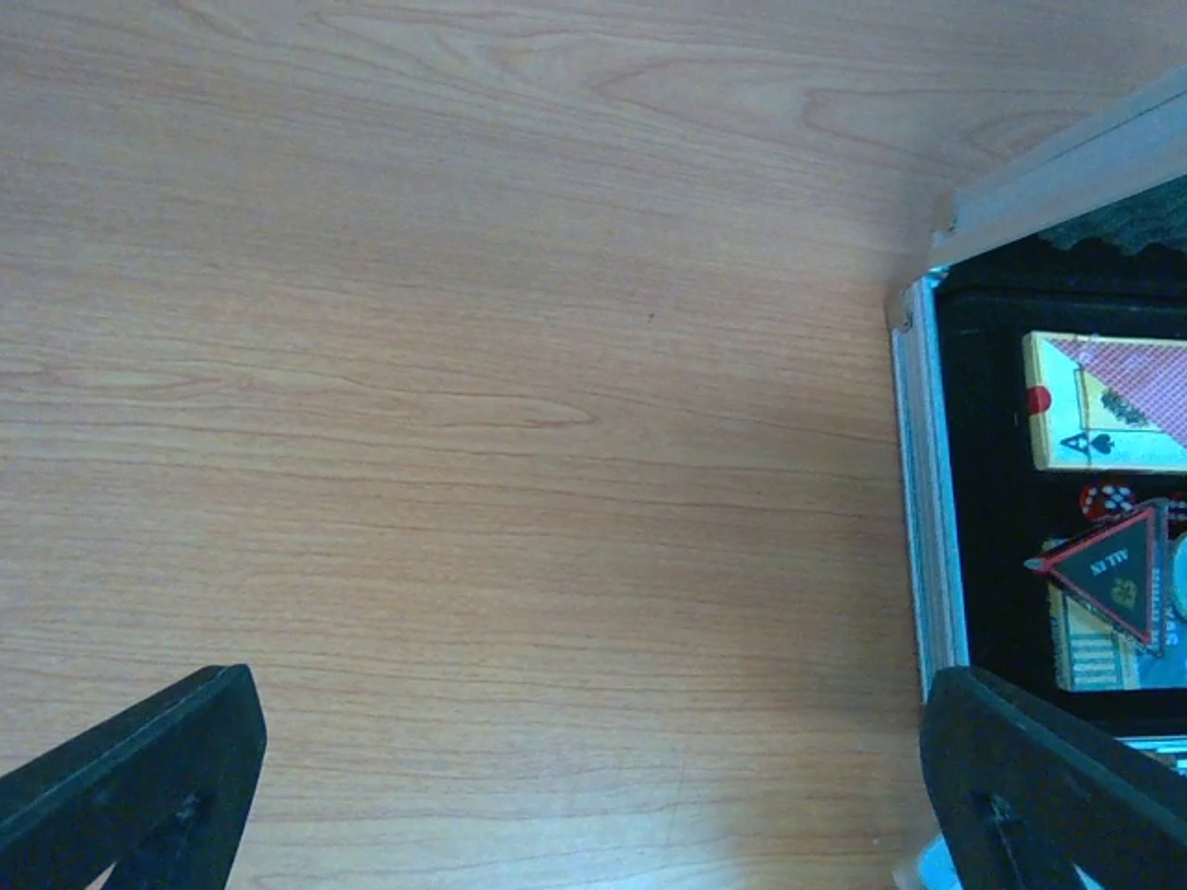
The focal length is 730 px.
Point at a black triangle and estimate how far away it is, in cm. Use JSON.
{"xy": [1119, 575], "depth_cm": 31.3}
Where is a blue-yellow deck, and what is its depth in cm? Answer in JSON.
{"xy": [1089, 648], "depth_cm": 31.1}
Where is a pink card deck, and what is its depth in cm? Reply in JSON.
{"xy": [1110, 395], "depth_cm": 33.3}
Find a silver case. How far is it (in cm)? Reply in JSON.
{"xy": [911, 464], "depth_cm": 33.3}
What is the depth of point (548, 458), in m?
0.316
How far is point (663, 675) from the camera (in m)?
0.307
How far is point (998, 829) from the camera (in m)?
0.081
